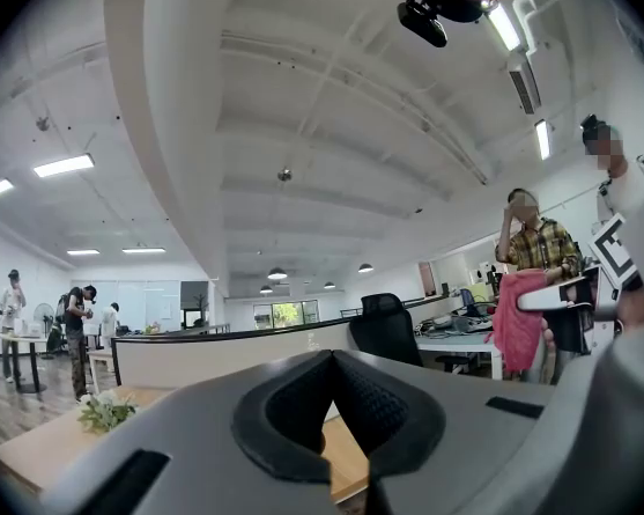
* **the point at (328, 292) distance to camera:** 228 in
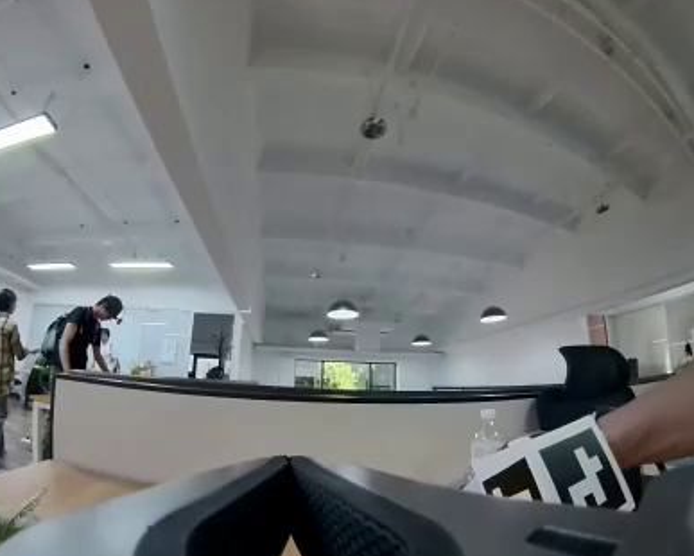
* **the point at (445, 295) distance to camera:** 232 in
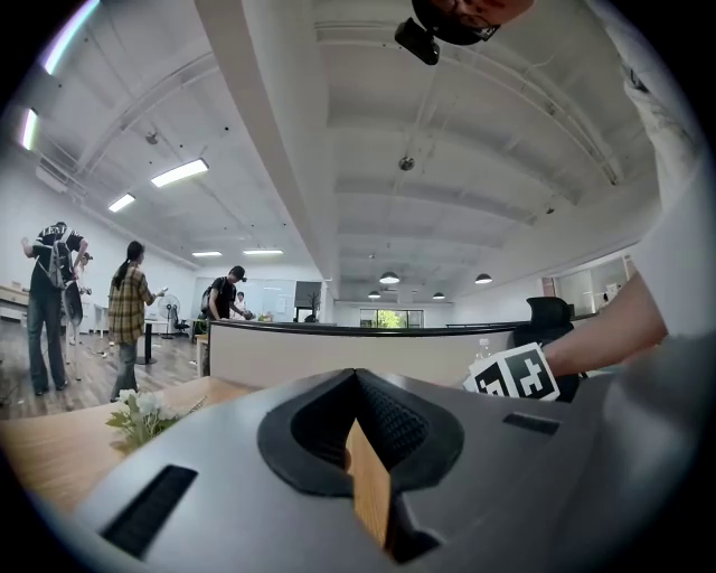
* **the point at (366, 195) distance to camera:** 117 in
